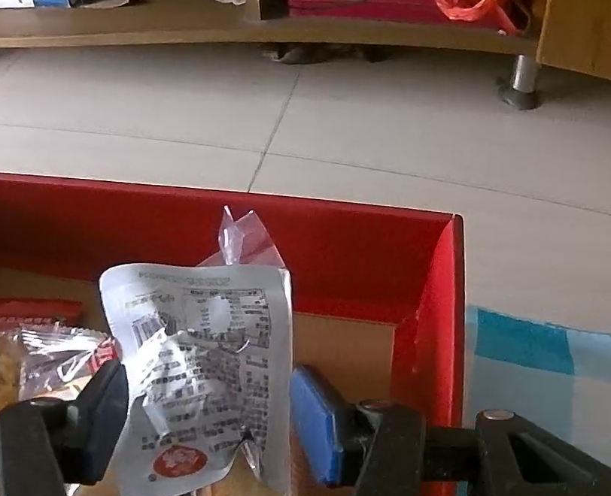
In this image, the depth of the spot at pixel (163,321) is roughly 18 centimetres.
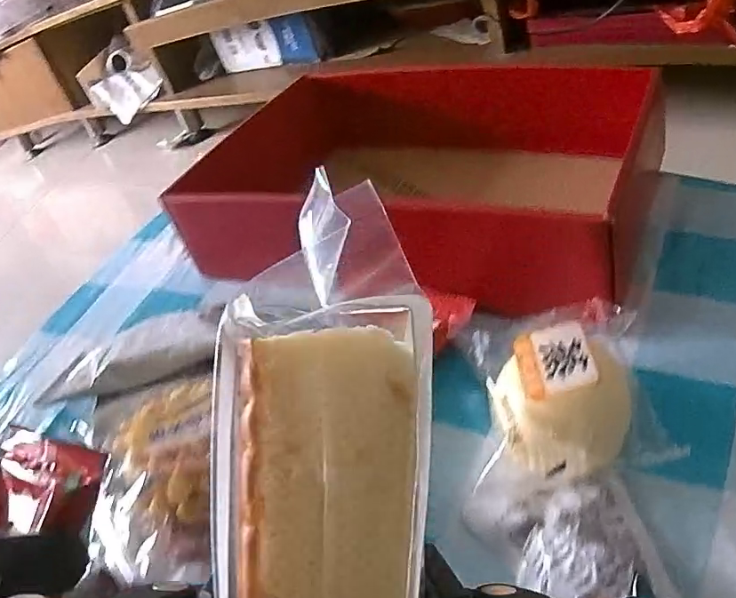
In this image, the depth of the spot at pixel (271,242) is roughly 39 centimetres.
